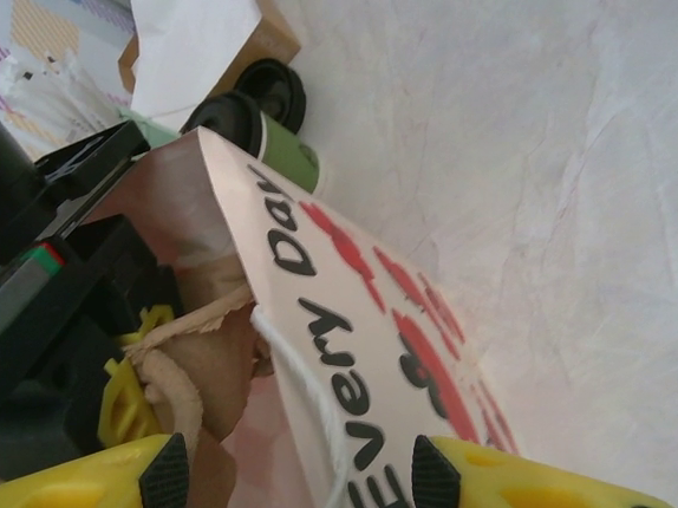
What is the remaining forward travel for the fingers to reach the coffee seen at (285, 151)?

33.0 centimeters.

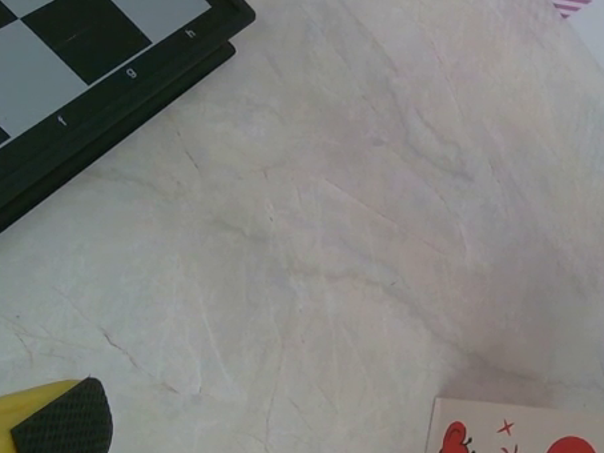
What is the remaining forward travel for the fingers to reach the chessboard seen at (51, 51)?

17.2 centimeters.

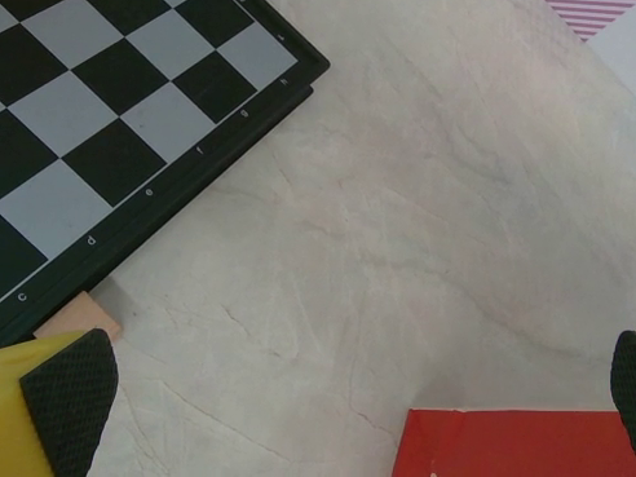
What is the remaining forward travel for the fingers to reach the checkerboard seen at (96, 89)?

21.9 centimeters.

